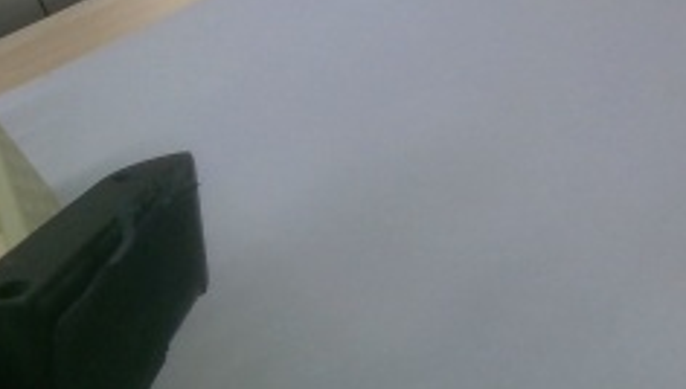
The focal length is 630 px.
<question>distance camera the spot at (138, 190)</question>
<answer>3.4 in.</answer>
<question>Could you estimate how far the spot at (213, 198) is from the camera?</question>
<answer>Roughly 11.3 in from the viewpoint.</answer>
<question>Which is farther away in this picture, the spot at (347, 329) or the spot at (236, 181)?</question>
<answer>The spot at (236, 181).</answer>
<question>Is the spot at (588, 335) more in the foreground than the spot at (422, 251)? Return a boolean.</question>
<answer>True</answer>
